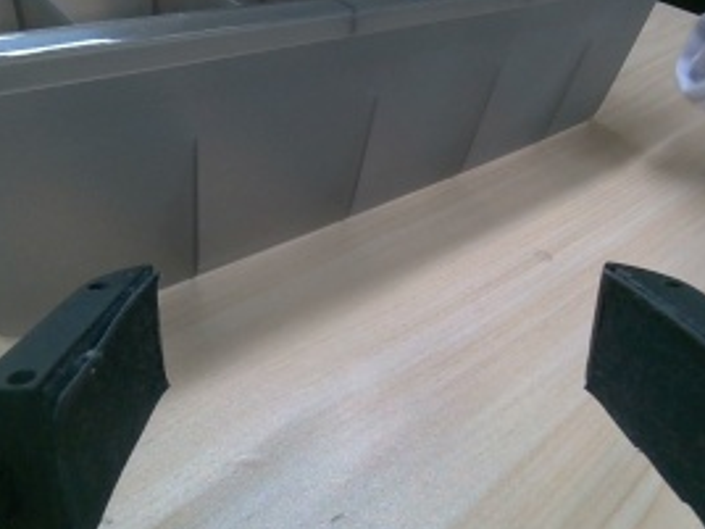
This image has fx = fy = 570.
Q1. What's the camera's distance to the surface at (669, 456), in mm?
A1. Roughly 80 mm.

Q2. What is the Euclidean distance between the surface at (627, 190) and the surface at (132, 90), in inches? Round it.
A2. Around 8 in.

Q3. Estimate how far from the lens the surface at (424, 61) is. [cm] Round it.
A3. About 17 cm.

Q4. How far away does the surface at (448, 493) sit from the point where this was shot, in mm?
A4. Approximately 134 mm.

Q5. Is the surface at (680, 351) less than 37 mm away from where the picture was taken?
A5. No.

